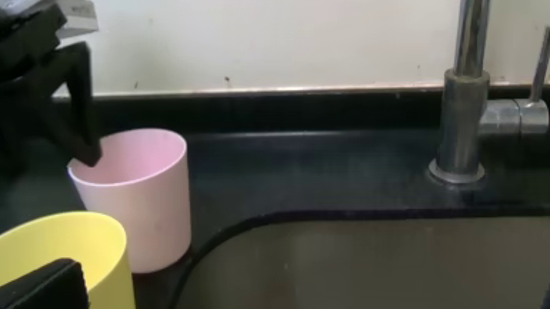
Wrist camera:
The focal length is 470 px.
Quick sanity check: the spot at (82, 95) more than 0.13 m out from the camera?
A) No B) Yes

B

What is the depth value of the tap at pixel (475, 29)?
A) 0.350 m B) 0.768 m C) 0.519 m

A

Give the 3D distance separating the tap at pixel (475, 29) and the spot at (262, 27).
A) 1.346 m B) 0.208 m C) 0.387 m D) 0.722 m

B

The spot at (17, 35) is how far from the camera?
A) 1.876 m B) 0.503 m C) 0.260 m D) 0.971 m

C

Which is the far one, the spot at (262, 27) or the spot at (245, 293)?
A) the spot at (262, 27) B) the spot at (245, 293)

A

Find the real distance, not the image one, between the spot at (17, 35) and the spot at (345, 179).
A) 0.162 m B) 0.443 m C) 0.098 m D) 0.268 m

D

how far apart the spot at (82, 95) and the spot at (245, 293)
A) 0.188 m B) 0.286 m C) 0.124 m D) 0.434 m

A

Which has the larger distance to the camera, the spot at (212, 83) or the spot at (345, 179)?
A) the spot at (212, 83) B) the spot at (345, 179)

A

